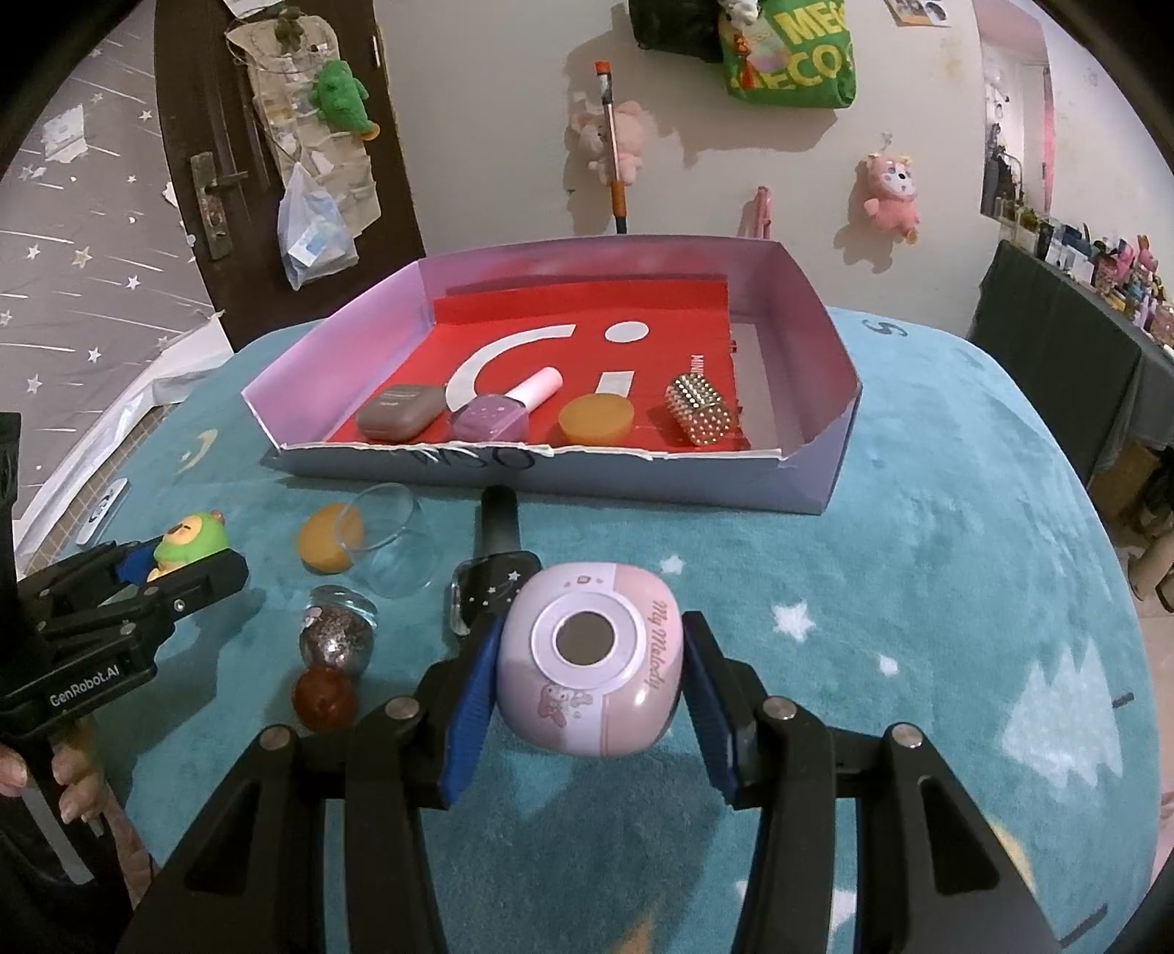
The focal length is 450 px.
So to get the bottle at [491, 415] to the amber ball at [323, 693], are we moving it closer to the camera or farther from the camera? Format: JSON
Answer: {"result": "closer"}
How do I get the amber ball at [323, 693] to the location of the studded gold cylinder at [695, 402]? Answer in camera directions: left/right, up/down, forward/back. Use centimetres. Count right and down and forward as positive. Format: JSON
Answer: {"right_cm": 14, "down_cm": -12, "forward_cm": 8}
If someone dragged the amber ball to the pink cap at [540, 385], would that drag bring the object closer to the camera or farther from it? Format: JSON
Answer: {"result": "farther"}
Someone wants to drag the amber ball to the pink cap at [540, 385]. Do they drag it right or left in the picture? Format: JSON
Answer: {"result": "right"}
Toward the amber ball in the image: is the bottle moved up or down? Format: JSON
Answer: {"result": "down"}
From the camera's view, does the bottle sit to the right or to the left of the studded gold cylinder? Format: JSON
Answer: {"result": "left"}
